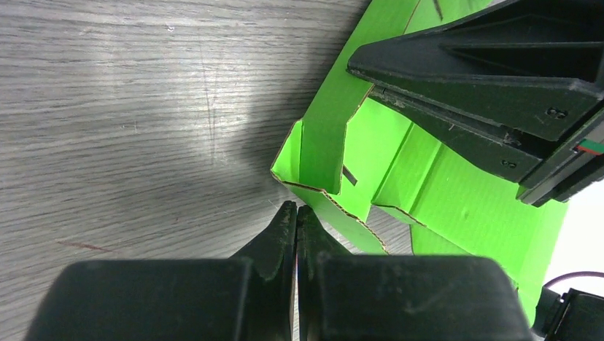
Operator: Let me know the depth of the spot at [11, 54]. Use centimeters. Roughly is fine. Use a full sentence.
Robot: The estimated depth of the spot at [11, 54] from the camera is 9 centimeters.
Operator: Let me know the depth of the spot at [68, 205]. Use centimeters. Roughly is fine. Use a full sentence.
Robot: The estimated depth of the spot at [68, 205] from the camera is 10 centimeters.
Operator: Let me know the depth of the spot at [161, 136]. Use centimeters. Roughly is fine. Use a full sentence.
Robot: The estimated depth of the spot at [161, 136] from the camera is 12 centimeters.
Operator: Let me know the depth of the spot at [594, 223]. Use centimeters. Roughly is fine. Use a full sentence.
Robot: The estimated depth of the spot at [594, 223] from the camera is 60 centimeters.
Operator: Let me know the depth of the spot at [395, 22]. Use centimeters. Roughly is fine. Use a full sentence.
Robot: The estimated depth of the spot at [395, 22] from the camera is 14 centimeters.
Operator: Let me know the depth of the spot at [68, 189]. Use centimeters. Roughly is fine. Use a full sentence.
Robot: The estimated depth of the spot at [68, 189] from the camera is 10 centimeters.
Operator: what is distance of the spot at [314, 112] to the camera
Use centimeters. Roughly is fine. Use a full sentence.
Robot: Looking through the camera, the spot at [314, 112] is about 12 centimeters away.
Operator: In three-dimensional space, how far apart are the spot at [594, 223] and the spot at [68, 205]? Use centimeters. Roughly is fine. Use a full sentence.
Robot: In the real scene, the spot at [594, 223] and the spot at [68, 205] are separated by 81 centimeters, point to point.
